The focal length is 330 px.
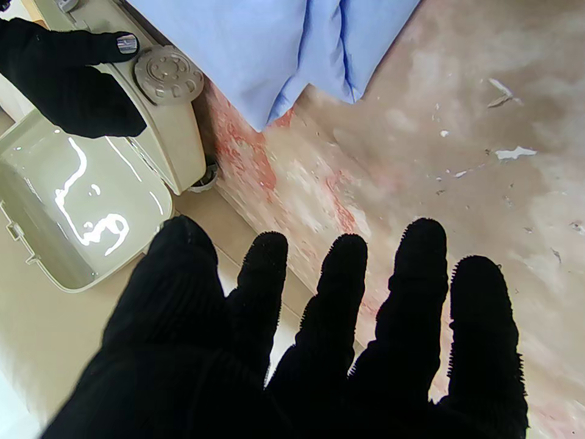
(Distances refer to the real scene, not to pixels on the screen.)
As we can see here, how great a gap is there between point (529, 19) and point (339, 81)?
69 millimetres

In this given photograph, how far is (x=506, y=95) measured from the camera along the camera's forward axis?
0.124m

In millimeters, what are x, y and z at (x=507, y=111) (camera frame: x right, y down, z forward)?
(79, -40, 127)

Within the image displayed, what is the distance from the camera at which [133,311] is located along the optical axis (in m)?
0.063

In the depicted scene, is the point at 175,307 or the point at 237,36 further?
the point at 237,36

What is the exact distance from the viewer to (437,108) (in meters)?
0.147

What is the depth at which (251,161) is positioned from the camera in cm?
33.5

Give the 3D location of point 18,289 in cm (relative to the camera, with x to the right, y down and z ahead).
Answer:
(-37.6, 9.6, 43.3)

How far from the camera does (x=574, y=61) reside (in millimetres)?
104

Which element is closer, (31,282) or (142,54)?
(142,54)

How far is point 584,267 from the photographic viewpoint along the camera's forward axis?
14.2cm

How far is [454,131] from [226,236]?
0.413m

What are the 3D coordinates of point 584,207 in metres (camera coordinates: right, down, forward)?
(0.108, -0.004, 0.127)

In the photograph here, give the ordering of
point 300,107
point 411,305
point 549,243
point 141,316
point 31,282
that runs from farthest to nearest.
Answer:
point 31,282 > point 300,107 > point 549,243 > point 411,305 > point 141,316

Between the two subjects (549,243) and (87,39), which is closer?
(549,243)

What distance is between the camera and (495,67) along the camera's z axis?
121mm

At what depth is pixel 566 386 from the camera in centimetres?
19.1

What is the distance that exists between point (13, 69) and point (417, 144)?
1.004 feet

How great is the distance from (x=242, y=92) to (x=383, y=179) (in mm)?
96

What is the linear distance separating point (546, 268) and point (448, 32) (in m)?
0.112

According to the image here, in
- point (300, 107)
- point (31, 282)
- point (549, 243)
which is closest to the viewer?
point (549, 243)

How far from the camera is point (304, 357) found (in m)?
0.107

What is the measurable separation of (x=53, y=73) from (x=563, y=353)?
1.255 ft
